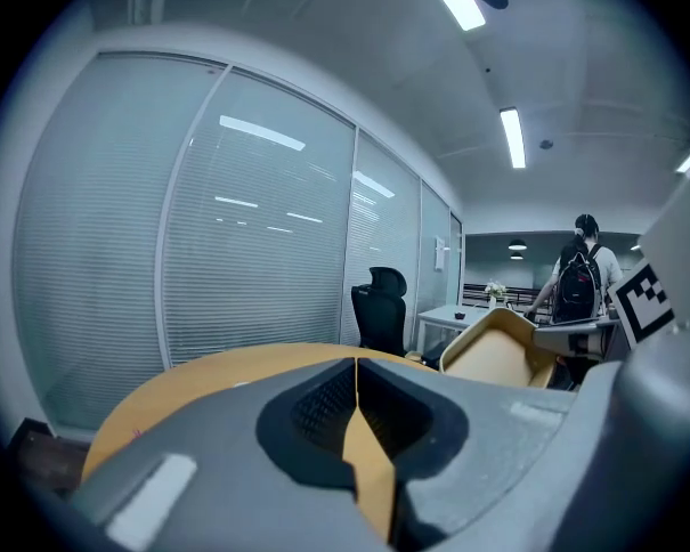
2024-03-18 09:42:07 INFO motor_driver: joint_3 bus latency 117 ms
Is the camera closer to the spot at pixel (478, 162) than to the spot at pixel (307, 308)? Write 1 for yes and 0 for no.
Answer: 0
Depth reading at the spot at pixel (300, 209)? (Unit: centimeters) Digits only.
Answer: 96.1
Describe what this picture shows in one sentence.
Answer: A wide fisheye view over a gripper shows an office with frosted or blind-covered glass partitions, chairs, a white table with flowers, and a person facing away.
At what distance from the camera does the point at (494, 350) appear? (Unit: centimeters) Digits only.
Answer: 17.7
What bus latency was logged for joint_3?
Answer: 117 ms
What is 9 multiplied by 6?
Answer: 9 multiplied by 6 is 54.
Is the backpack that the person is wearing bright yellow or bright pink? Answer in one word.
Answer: Black
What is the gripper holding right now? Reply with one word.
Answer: Nothing
